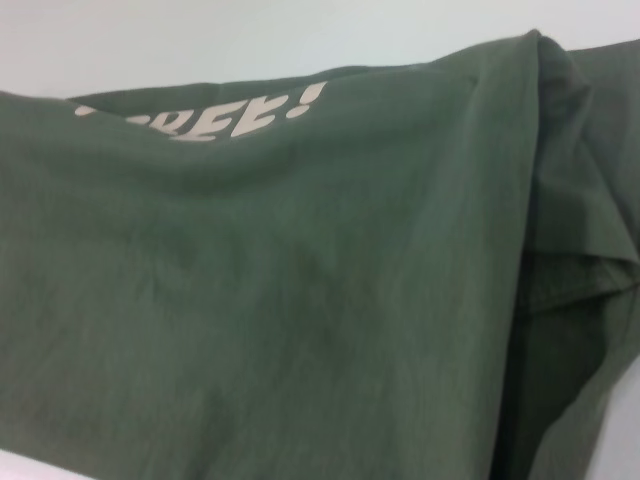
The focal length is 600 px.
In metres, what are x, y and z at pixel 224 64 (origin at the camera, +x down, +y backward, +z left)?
(-0.132, -0.452, 0.075)

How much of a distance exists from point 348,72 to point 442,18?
0.071 m

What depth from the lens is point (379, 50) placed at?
0.399 meters

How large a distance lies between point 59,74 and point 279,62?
22.5cm

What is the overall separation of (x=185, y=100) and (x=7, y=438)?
0.800ft

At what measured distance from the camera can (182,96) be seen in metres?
0.439

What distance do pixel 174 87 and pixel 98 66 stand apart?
11.1 centimetres

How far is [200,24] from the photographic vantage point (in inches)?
19.69

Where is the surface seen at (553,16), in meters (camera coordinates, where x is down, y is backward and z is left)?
(-0.133, -0.360, -0.134)

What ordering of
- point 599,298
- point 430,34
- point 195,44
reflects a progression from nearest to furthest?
1. point 599,298
2. point 430,34
3. point 195,44

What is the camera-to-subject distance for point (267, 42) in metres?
0.450

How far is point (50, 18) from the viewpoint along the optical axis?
0.612m

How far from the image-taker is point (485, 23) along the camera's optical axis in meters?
0.379

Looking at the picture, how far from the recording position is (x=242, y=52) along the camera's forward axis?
45.5cm

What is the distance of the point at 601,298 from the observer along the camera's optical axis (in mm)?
253

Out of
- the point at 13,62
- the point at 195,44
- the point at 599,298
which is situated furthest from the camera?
the point at 13,62

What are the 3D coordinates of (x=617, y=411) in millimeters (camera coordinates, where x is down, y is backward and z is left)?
(63, -226, -108)

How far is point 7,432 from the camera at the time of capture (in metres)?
0.314

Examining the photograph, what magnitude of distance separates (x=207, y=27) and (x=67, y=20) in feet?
0.627

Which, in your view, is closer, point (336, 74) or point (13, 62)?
point (336, 74)

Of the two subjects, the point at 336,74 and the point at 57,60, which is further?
the point at 57,60

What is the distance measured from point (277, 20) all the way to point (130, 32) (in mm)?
152
